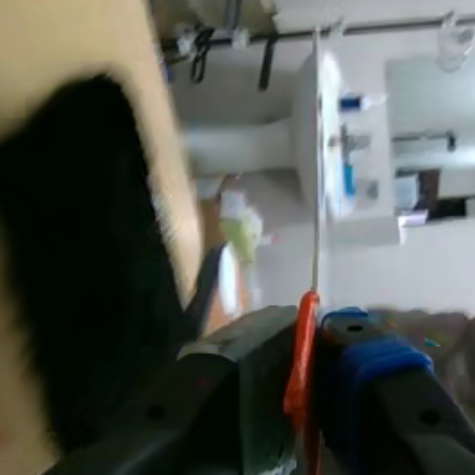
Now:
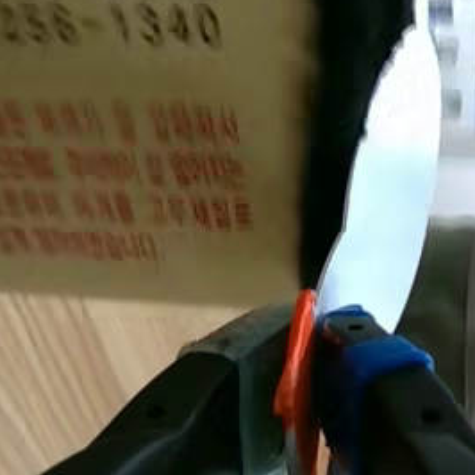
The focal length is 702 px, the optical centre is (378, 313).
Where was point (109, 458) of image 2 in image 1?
on the gripper
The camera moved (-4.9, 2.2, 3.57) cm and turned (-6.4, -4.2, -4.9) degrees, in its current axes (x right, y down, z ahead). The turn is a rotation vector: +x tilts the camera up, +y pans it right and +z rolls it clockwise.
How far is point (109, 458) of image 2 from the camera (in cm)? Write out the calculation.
In image 1: it moves with the camera, so can't triangulate
Depth by eye ≈ 7.3 cm
